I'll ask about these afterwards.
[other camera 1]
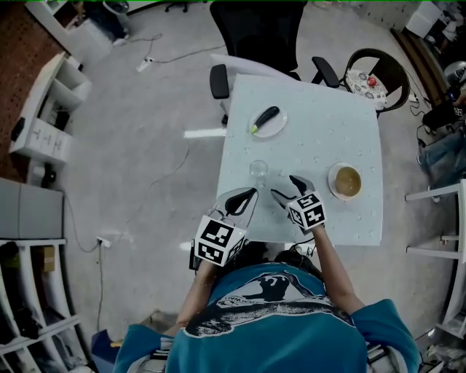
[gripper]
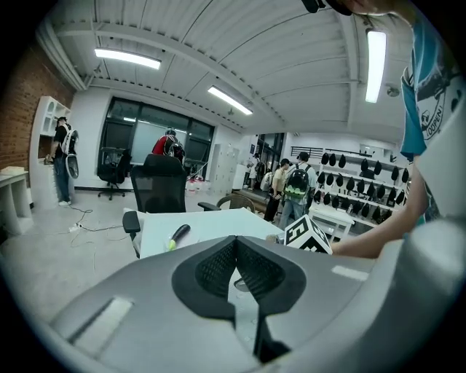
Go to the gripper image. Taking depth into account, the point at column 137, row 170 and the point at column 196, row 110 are 3.17 m apart.
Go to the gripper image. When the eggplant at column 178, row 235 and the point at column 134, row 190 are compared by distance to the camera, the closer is the eggplant at column 178, row 235.
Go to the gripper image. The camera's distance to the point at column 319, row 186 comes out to 2.06 m.
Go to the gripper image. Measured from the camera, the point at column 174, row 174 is 0.93 m away.
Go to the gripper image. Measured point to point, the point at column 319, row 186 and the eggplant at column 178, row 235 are 2.68 m apart.
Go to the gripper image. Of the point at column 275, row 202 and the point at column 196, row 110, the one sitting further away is the point at column 196, row 110.
